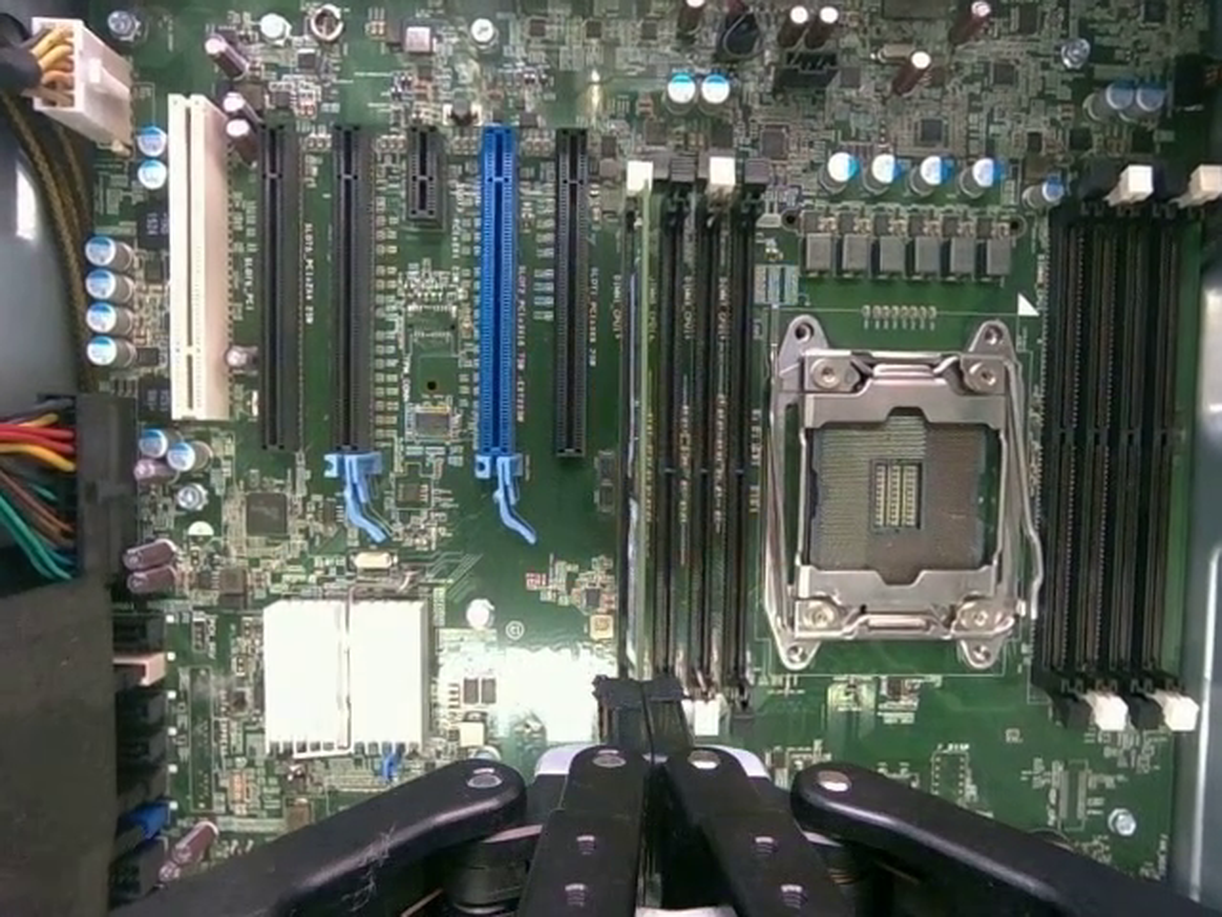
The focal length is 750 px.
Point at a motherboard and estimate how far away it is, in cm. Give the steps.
Location: (732, 348)
Endpoints: (142, 427), (1190, 439)
Size in the image = sqrt((1190 - 142)^2 + (439 - 427)^2) = 1048 px
Physical size: about 31.1 cm
Distance from the camera = focal length * physical size / size in the image = 750 * 31.1 / 1048 = 22.3 cm
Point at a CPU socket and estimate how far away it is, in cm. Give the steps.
Location: (898, 482)
Endpoints: (904, 352), (904, 639)
Size in the image = 639 - 352 = 287 px
Physical size: about 8.4 cm
Distance from the camera = focal length * physical size / size in the image = 750 * 8.4 / 287 = 22.0 cm
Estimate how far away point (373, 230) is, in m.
0.216
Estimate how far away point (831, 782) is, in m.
0.097
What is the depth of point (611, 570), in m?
0.223
